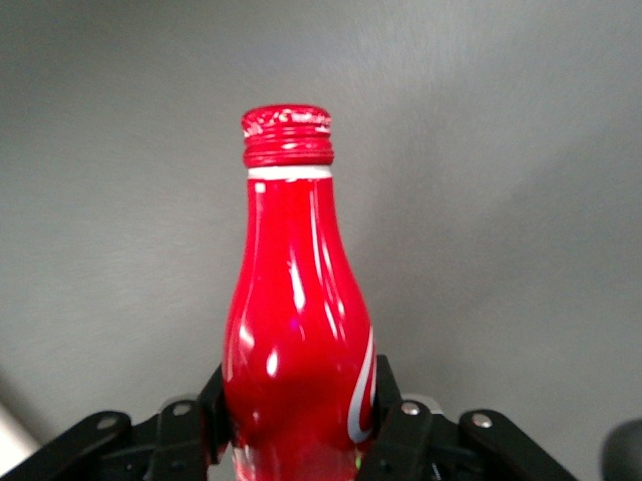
real distance the bottle at x=298, y=331 to the surface at x=623, y=386 ... 22.5 centimeters.
deeper object, the surface at x=276, y=447 vs the surface at x=281, y=46 ... The surface at x=281, y=46.
distance camera to the bottle at x=298, y=331 ... 11.2 centimeters.
depth of the surface at x=462, y=208 ... 21.8 centimeters.
